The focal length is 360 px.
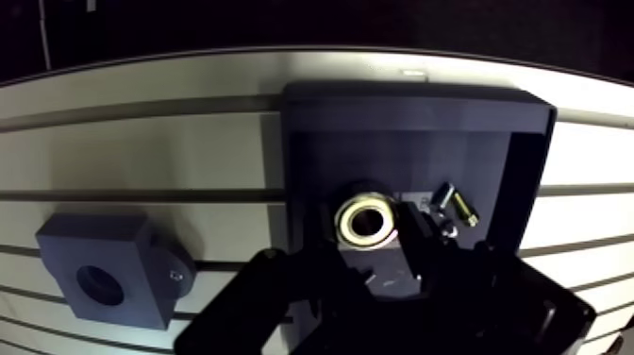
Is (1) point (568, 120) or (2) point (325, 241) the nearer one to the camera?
(2) point (325, 241)

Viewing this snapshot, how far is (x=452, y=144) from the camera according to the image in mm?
169

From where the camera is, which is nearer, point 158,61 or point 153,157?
point 158,61

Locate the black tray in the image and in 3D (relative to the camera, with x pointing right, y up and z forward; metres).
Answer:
(416, 123), at (0.045, 0.023, 0.139)

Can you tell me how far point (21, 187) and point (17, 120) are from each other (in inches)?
1.78

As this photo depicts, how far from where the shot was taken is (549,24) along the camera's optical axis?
14.6 cm

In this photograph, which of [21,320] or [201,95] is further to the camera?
[21,320]

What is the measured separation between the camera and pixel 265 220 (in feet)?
0.647

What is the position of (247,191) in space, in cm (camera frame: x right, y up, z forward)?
(-3.0, -0.5, 19.6)

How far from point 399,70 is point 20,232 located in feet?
0.892

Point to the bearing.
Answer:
(366, 219)

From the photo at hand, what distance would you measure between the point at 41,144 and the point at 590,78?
0.324 m

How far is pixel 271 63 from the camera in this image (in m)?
0.157

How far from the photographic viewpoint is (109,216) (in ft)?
0.636

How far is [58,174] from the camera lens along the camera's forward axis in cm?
18.2

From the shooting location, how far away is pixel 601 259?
222 mm

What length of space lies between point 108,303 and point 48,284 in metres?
0.084

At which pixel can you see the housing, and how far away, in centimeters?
(99,280), 20.0 centimeters

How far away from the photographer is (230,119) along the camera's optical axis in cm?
17.0

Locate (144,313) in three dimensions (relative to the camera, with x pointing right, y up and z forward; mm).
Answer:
(-99, -83, 201)
